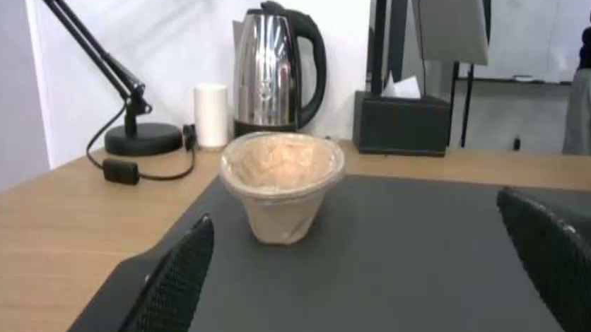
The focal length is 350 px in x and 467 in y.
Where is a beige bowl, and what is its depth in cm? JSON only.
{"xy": [281, 174], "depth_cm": 48.4}
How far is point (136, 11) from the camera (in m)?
0.843
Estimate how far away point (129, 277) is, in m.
0.083
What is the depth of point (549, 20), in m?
2.466
